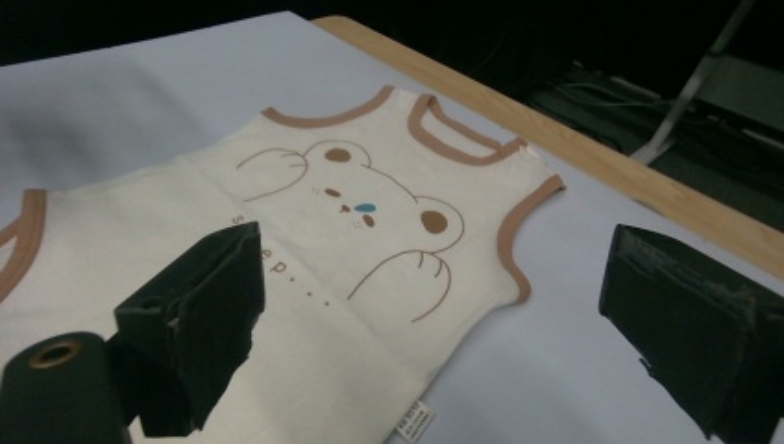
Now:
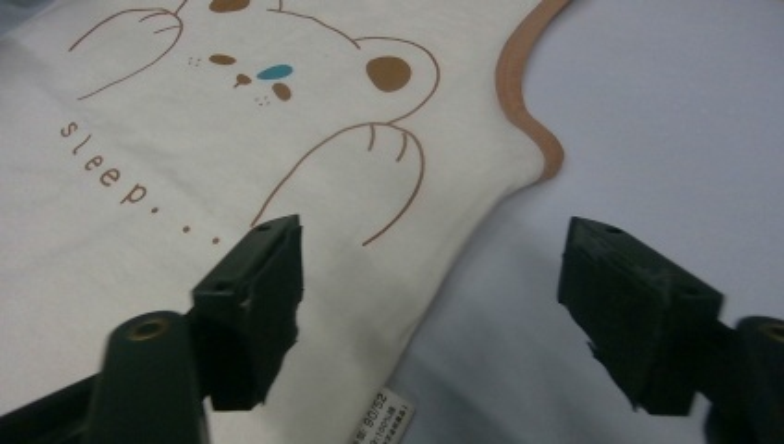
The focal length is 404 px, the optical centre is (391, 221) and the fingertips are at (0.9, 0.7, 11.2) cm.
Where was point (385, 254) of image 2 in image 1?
[424, 328]
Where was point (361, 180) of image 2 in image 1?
[413, 284]
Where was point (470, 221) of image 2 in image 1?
[473, 319]
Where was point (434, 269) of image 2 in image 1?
[451, 342]
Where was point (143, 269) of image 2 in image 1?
[285, 312]
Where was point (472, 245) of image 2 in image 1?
[473, 332]
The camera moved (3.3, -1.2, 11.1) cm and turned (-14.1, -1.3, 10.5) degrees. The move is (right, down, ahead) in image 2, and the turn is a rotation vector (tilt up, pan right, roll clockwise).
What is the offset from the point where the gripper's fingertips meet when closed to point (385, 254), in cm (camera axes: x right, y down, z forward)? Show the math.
Match in image 1: (424, 328)
Lens distortion: small
With the camera's turn undone = (424, 328) rotated by (14.1, 1.3, -10.5) degrees = (442, 219)
Shift in x = 442 - 385 = 57 px
Pixels from centre = 442 - 391 = 51 px
Depth = (focal length * move right - pixels from centre * move ahead) / shift = (404 * 3.3 - 51 * 11.1) / 57 = (1333.2 - 566.1) / 57 = 767.1 / 57 = 13.5 cm
Right of the camera = (x - centre x) * depth / focal length = (385 - 391) * 13.5 / 404 = -0.2 cm
Down from the camera = (y - centre y) * depth / focal length = (254 - 221) * 13.5 / 404 = 1.1 cm
Offset = (right, down, depth) - fingertips = (-0.2, 1.1, 13.5) - (0.9, 0.7, 11.2) = (-1.1, 0.4, 2.3) cm
Is that point where the fingertips would close? no
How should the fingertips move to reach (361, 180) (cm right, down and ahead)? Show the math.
Match in image 1: (413, 284)
Lens distortion: small
With the camera's turn undone = (413, 284) rotated by (14.1, 1.3, -10.5) degrees = (424, 179)
Shift in x = 424 - 361 = 63 px
Pixels from centre = 424 - 391 = 33 px
Depth = (focal length * move right - pixels from centre * move ahead) / shift = (404 * 3.3 - 33 * 11.1) / 63 = (1333.2 - 366.3) / 63 = 966.9 / 63 = 15.3 cm
Right of the camera = (x - centre x) * depth / focal length = (361 - 391) * 15.3 / 404 = -1.1 cm
Down from the camera = (y - centre y) * depth / focal length = (180 - 221) * 15.3 / 404 = -1.6 cm
Offset = (right, down, depth) - fingertips = (-1.1, -1.6, 15.3) - (0.9, 0.7, 11.2) = (-2.0, -2.3, 4.1) cm
Is that point where the fingertips would close? no
